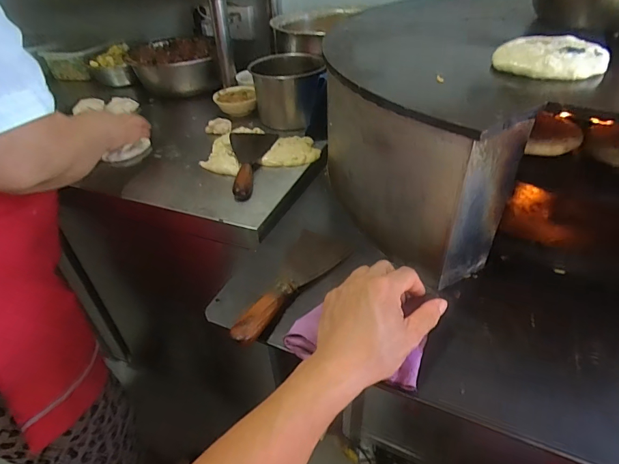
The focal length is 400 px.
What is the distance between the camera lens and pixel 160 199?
0.585m

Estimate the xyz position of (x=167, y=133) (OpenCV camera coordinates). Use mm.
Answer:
(-337, -234, 938)

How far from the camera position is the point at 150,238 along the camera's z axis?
3.178 ft

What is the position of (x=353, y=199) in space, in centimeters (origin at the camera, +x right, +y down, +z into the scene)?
(5.8, -4.3, 52.1)

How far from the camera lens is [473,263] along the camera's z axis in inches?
17.94

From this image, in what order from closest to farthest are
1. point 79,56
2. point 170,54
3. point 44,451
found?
point 44,451, point 170,54, point 79,56

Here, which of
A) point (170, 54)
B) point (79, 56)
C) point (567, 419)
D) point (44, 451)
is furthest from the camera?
point (79, 56)

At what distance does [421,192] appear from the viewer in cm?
40.0

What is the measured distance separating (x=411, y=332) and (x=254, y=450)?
166 mm

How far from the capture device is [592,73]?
1.225ft

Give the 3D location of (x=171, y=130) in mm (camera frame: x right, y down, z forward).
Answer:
(-329, -242, 944)

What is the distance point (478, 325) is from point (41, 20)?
1.393 metres

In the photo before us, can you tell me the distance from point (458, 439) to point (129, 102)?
1.057m

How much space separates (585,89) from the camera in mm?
382

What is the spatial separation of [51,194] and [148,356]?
650mm

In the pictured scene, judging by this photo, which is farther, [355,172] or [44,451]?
[44,451]

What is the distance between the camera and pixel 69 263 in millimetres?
773

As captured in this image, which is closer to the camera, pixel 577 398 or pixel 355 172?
pixel 577 398

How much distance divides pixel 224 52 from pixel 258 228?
0.472 m

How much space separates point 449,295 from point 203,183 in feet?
1.292

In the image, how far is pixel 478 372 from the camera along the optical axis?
0.372m

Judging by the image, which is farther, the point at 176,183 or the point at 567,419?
the point at 176,183

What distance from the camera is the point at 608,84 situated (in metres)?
0.505
